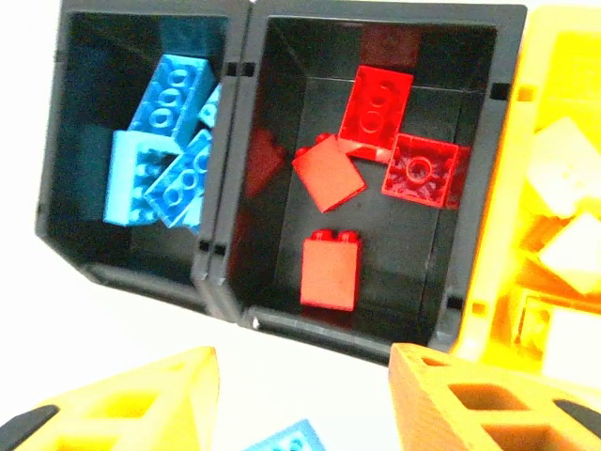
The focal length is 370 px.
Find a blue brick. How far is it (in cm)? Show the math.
Location: (182, 82)
Endpoints: (158, 135), (192, 58)
Apparent size = sqrt((192 - 158)**2 + (135 - 58)**2) = 84 px
Actual size ~ 5.9 cm
Depth = focal length * actual size / apparent size = 370 * 5.9 / 84 = 26.0 cm
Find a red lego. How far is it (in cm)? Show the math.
Location: (331, 258)
Endpoints: (302, 267), (359, 271)
Apparent size = sqrt((359 - 302)**2 + (271 - 267)**2) = 57 px
Actual size ~ 3.3 cm
Depth = focal length * actual size / apparent size = 370 * 3.3 / 57 = 21.4 cm
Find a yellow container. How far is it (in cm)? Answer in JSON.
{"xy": [532, 287], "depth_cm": 21.1}
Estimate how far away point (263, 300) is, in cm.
23.1
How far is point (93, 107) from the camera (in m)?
0.235
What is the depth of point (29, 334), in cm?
32.9
